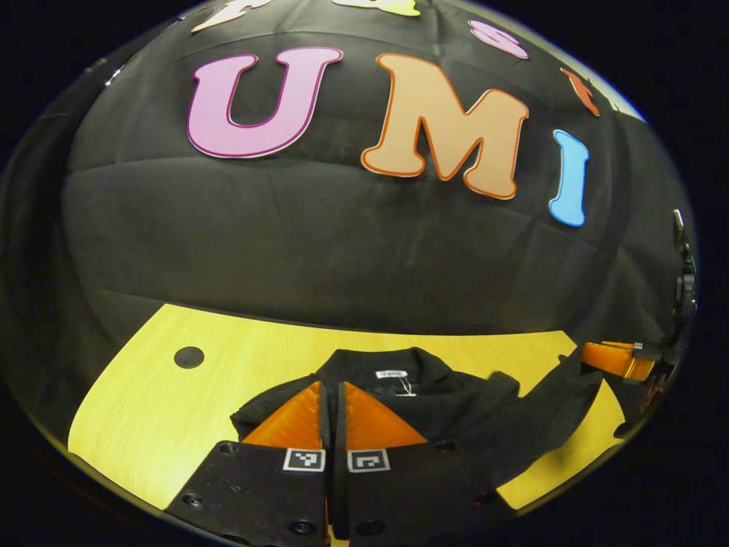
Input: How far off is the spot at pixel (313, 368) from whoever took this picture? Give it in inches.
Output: About 13.4 inches from the camera.
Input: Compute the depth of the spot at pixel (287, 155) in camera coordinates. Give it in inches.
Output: Roughly 14.0 inches.
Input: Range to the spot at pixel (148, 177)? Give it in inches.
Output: The spot at pixel (148, 177) sits about 12.2 inches away.
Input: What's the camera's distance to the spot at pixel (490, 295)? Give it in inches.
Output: 20.5 inches from the camera.
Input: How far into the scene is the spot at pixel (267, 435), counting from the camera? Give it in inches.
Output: 2.8 inches, roughly.
